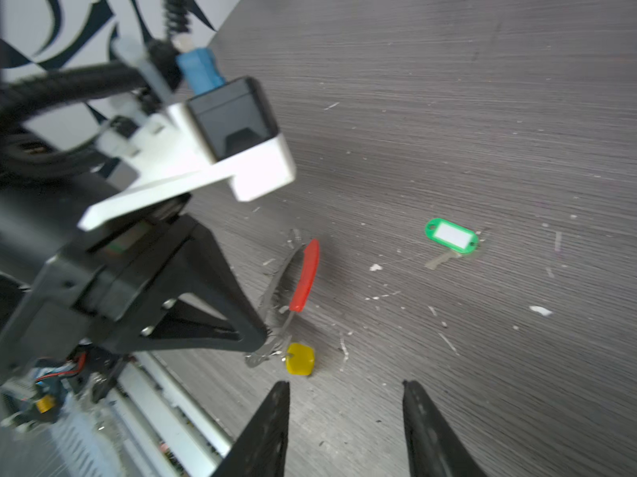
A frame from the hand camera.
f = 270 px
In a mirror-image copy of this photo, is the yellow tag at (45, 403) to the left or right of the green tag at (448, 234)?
Right
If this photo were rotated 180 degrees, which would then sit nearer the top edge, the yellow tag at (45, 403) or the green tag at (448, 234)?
The yellow tag
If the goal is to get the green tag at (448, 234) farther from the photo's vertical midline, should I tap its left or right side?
Left
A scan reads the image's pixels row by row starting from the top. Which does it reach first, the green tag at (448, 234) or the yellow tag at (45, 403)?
The green tag
